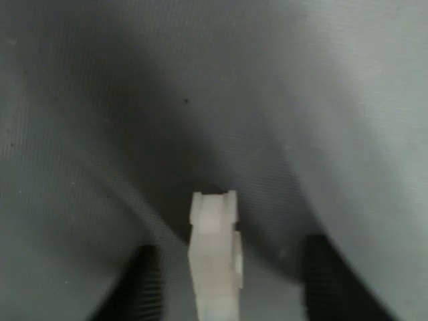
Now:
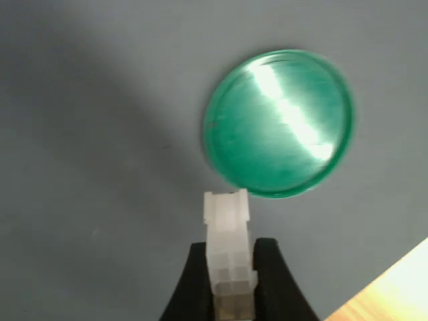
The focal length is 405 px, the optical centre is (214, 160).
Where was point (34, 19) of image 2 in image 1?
out of view
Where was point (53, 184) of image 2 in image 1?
[235, 137]
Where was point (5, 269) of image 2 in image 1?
[92, 269]
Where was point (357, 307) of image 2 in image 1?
out of view
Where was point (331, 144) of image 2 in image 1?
out of view
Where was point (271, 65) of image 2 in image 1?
out of view
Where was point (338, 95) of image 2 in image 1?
out of view
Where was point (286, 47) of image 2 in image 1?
out of view
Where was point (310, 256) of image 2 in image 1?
out of view
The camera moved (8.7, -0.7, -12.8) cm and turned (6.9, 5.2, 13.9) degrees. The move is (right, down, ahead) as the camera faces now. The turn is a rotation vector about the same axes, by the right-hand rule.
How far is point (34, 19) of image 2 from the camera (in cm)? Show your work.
In image 1: out of view, so can't triangulate
Depth by eye ~ 20.2 cm
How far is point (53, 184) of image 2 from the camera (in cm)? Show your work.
In image 1: (235, 137)
Lens distortion: small
Corrected for the turn = (235, 137) rotated by (-6.9, -5.2, -13.9) degrees = (198, 185)
Disparity in x = 198 - 53 = 145 px
Pixels from centre = 198 - 214 = -16 px
Depth = (focal length * move right - pixels from centre * move ahead) / disparity = (405 * 8.7 - (-16) * (-12.8)) / 145 = (3523.5 - 204.8) / 145 = 3318.7 / 145 = 22.9 cm
